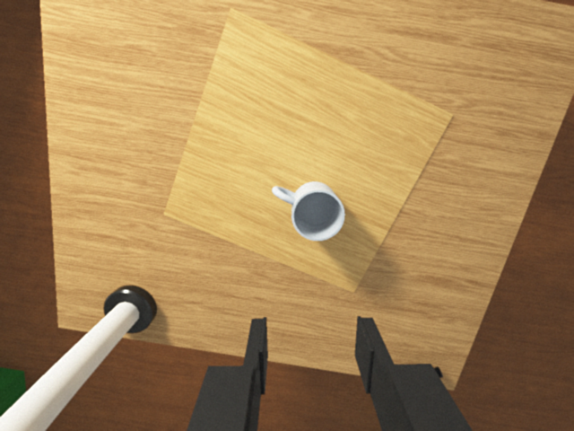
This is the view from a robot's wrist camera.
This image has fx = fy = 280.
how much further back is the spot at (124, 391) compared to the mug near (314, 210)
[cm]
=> 106.4
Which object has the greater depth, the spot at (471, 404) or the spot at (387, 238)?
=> spot at (471, 404)
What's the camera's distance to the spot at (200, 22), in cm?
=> 40.4
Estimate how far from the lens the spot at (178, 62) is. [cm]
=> 41.9
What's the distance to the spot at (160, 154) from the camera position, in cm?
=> 45.5
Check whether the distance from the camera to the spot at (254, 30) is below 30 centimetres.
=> No
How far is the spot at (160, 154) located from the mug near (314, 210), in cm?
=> 26.7
